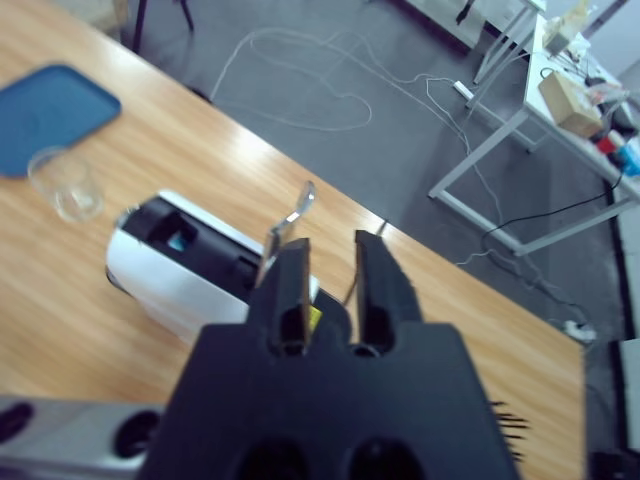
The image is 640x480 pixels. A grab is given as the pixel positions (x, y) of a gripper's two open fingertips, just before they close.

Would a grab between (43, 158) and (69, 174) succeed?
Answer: Yes

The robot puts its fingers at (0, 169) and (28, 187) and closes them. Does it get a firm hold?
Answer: No

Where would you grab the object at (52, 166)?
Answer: [[34, 193], [82, 155]]

